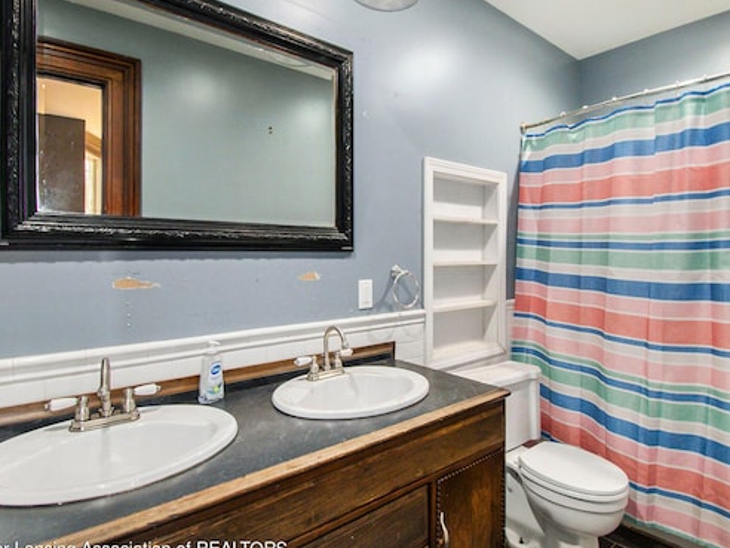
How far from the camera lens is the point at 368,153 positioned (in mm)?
1711

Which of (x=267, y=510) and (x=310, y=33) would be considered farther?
(x=310, y=33)

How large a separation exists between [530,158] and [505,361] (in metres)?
1.18

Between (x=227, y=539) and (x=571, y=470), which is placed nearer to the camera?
(x=227, y=539)

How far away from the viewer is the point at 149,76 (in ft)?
4.06

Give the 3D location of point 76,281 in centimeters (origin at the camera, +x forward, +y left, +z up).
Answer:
(113, 78, -2)

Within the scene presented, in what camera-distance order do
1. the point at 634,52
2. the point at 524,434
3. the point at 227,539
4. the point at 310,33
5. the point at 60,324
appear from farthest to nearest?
1. the point at 634,52
2. the point at 524,434
3. the point at 310,33
4. the point at 60,324
5. the point at 227,539

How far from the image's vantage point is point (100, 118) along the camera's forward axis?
1155 mm

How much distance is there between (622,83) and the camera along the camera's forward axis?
2.67 metres

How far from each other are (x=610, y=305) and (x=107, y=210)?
205 centimetres

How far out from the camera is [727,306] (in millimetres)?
1578

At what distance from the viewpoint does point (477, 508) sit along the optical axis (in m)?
1.30

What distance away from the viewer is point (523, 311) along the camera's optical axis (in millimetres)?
2322

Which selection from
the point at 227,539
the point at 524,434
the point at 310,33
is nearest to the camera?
the point at 227,539

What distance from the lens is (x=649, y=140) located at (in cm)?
181

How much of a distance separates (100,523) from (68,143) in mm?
936

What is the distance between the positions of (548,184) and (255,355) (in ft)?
5.80

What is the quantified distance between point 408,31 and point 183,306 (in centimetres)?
154

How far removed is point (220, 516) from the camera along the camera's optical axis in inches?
31.2

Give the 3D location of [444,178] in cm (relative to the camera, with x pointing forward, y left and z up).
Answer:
(211, -42, 50)

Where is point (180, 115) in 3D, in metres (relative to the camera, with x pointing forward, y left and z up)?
(1.29, 0.58, 0.50)

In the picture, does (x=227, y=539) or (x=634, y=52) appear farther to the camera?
(x=634, y=52)

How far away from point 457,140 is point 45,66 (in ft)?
5.43
